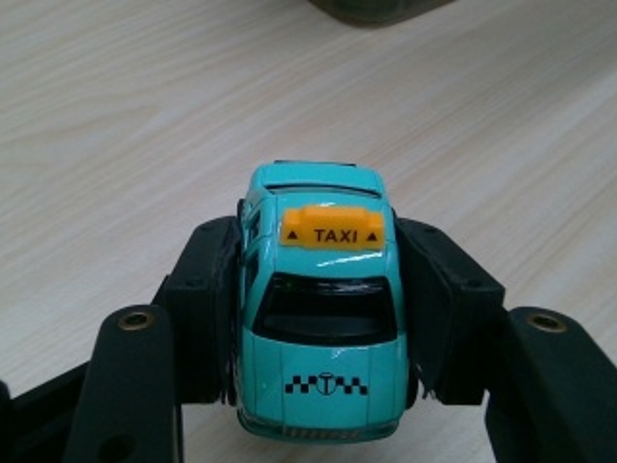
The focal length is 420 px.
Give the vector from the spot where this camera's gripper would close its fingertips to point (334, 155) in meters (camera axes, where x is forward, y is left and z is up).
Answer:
(0.074, -0.009, 0.040)

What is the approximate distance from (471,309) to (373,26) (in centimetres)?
21.9

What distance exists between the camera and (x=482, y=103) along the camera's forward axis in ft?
0.699

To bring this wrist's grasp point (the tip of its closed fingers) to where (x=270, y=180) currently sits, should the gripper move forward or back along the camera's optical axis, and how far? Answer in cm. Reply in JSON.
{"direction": "back", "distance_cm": 1.9}

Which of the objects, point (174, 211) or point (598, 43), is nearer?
point (174, 211)

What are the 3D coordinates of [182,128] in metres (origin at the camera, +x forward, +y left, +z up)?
(0.190, 0.059, 0.048)

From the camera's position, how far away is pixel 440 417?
0.130m

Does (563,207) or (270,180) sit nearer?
(270,180)

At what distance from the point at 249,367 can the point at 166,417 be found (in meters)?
0.031

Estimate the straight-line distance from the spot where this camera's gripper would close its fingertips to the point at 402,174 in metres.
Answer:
0.085

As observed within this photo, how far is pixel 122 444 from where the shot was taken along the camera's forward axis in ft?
0.152

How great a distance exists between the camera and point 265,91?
207 mm

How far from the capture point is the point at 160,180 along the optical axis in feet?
0.566

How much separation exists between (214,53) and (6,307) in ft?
0.523

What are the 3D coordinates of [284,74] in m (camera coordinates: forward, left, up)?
(0.216, 0.013, 0.082)

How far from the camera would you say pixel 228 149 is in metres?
0.185

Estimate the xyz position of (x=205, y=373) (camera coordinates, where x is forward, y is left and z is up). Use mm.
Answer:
(74, 19, -26)

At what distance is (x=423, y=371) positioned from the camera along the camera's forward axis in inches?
3.24

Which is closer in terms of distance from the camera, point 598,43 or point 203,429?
point 203,429

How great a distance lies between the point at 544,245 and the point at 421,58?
12.1 cm

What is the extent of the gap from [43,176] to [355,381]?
0.159 m

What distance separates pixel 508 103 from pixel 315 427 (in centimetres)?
19.5

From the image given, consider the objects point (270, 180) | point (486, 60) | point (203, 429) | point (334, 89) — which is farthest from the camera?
point (486, 60)

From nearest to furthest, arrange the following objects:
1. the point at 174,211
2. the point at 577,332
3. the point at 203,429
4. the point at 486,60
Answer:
the point at 577,332 → the point at 203,429 → the point at 174,211 → the point at 486,60

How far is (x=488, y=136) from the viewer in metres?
0.200

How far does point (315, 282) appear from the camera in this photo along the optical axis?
8.2 cm

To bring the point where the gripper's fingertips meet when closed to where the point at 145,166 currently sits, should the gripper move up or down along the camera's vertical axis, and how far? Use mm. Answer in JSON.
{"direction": "up", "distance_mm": 34}
